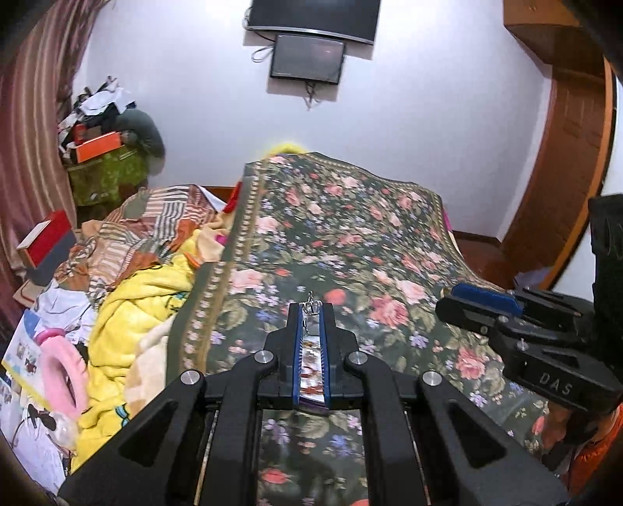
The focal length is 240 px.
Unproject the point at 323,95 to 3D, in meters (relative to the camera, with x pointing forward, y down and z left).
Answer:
(1.197, -0.914, -0.064)

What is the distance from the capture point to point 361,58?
41.46 inches

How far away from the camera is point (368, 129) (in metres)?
1.331

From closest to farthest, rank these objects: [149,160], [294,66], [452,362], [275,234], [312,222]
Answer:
[452,362] < [275,234] < [312,222] < [294,66] < [149,160]

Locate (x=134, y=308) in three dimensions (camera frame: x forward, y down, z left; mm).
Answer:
(305, 94, 292)

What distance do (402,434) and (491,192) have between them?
2255 millimetres

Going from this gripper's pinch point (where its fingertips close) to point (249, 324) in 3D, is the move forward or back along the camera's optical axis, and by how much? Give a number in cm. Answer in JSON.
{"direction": "forward", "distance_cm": 14.3}

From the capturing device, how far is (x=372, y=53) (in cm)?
103.1

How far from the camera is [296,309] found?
10.8 centimetres

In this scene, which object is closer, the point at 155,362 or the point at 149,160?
the point at 155,362

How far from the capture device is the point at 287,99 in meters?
1.202

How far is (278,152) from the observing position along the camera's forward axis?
4.471 feet

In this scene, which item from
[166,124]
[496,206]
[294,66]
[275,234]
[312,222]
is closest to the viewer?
[275,234]

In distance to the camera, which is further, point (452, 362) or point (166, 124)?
point (166, 124)

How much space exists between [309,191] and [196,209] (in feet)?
1.565

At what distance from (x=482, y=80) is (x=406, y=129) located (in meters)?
0.810

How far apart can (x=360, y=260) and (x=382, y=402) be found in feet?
1.188

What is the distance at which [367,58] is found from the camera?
1055 millimetres

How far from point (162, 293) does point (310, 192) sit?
1.610 ft

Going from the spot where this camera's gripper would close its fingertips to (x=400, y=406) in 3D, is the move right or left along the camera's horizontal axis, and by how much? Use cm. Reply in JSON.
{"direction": "right", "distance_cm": 2.3}

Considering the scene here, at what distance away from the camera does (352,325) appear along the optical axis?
0.291m

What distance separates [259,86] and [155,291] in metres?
1.300

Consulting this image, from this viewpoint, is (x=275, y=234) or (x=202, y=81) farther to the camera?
(x=202, y=81)

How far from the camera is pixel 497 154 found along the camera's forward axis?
140.1 cm

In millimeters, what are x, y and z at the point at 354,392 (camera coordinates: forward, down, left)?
(62, 42, -12)

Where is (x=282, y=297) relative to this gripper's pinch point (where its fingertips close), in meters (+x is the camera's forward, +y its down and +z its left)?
(0.189, 0.028, 0.040)

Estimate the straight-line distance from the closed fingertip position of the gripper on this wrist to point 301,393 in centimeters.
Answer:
12.5
